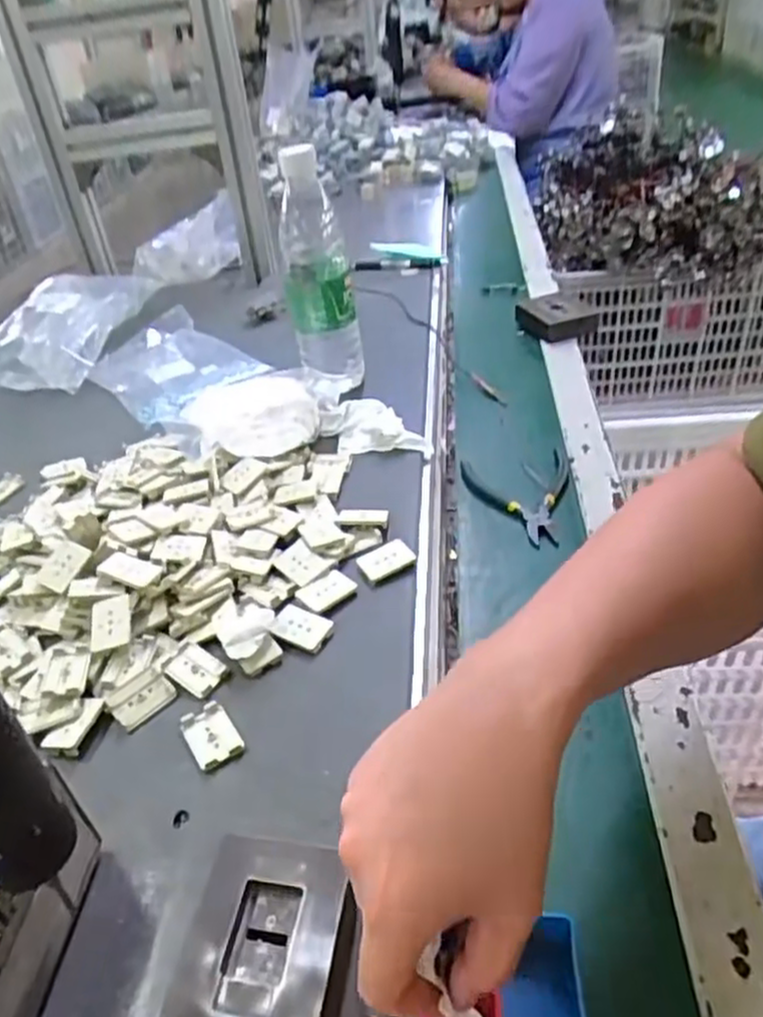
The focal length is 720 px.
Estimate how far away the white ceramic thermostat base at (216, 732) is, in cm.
42.8
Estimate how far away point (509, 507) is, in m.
0.613
